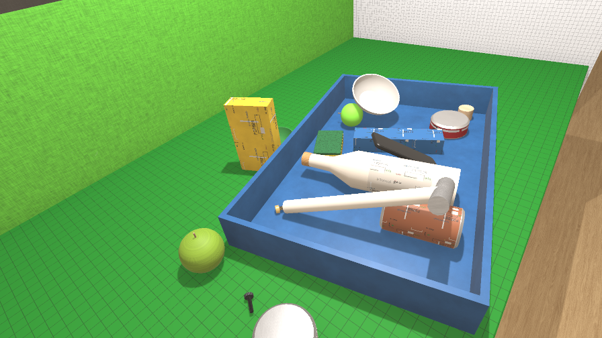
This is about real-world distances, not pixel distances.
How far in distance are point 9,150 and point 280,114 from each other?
61.5 centimetres

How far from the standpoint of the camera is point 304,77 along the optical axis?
1129 millimetres

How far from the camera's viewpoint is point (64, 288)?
0.54m

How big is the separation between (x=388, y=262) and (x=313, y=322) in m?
0.16

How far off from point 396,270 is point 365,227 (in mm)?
155

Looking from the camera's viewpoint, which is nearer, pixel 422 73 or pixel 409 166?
pixel 409 166

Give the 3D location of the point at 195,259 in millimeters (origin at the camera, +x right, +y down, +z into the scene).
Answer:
(-164, 141, 493)

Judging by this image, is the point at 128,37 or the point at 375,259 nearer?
the point at 375,259

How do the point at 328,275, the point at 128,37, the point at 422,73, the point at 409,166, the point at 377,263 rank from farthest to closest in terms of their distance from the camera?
the point at 422,73 → the point at 128,37 → the point at 409,166 → the point at 328,275 → the point at 377,263

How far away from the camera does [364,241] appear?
0.55 metres

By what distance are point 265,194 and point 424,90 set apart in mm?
522

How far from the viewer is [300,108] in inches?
37.37

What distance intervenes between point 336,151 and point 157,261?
41.5 cm

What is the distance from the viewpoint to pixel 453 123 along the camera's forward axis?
73.6 centimetres

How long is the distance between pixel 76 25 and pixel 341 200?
0.63 meters

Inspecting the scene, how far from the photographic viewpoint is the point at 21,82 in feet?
1.98

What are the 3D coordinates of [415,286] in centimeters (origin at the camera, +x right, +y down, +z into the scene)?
(14.7, 15.0, 40.6)

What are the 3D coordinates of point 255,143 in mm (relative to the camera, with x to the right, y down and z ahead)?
(-98, -54, 683)

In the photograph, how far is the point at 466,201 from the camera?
591 mm

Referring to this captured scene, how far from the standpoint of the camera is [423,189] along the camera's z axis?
0.47m

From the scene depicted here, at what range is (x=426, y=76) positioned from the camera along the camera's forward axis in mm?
1032

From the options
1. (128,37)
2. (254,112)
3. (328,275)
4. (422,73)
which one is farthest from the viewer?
(422,73)

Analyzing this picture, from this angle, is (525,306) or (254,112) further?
(525,306)
